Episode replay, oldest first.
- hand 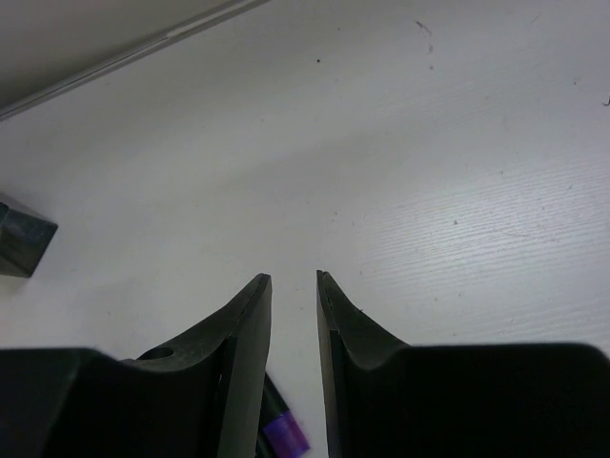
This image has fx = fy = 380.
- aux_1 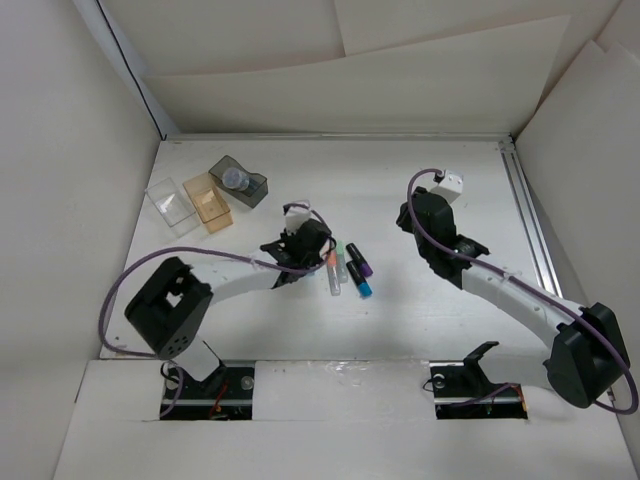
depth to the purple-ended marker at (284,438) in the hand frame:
286 mm
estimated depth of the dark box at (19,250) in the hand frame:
432 mm
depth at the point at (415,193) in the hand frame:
321 mm
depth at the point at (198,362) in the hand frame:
63 mm
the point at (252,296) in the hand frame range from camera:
115 mm
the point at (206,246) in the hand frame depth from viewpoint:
376 mm
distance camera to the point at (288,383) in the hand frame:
311 mm
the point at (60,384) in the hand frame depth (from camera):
32 mm
